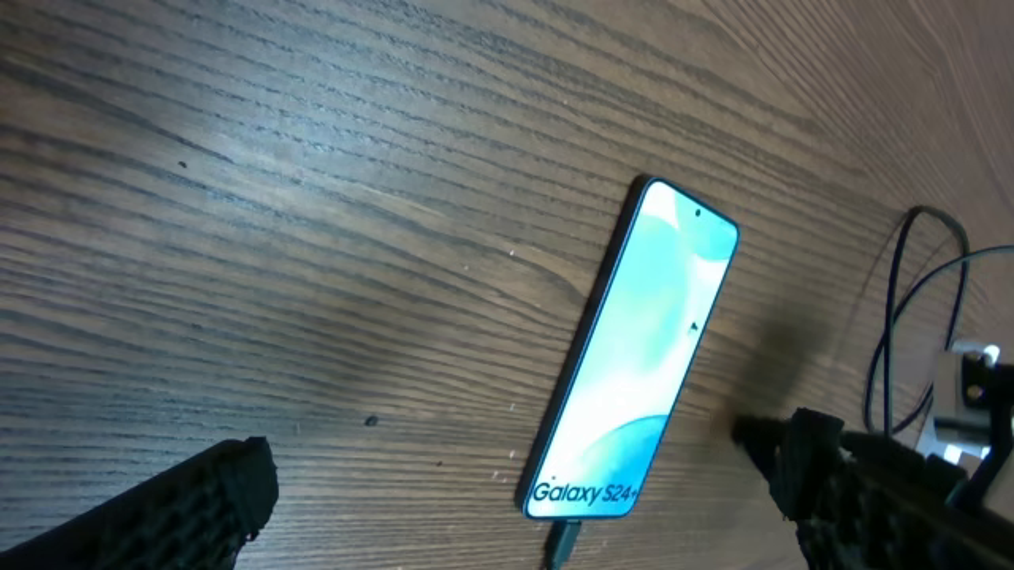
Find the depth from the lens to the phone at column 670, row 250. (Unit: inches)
9.0
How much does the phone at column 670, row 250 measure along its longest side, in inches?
6.1
